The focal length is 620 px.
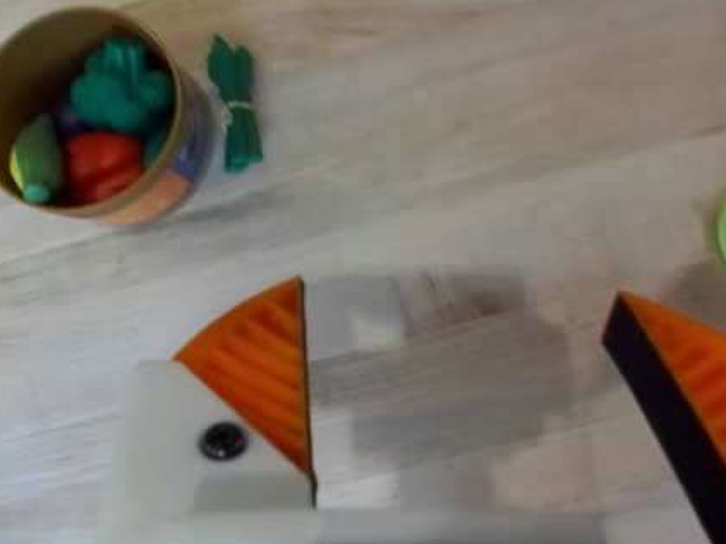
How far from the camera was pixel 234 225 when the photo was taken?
1.544ft

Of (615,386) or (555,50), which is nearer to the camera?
(615,386)

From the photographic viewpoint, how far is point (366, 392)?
1.485 ft

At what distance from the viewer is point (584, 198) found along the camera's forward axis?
46.6 centimetres

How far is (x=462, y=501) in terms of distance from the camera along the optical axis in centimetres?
44.2

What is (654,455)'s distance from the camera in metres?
0.442

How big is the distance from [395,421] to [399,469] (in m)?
0.034

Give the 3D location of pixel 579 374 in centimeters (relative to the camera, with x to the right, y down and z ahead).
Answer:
(15.1, 7.3, 45.0)

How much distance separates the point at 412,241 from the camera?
0.466 meters

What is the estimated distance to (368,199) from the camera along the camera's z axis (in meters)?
0.471

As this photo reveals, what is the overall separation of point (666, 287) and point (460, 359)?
0.151 metres

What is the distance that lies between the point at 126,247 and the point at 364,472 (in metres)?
0.247

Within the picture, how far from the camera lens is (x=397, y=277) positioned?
463 mm

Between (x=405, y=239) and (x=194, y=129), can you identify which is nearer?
(x=194, y=129)

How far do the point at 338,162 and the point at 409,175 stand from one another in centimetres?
5.4

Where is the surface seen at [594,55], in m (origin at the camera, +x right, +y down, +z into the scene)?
(0.169, -0.158, 0.480)

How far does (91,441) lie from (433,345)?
26.5cm

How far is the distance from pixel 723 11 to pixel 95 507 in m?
0.586

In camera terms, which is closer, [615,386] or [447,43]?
[615,386]

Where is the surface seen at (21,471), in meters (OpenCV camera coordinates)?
(-0.259, 0.151, 0.451)

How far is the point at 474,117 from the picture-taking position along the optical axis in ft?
1.562
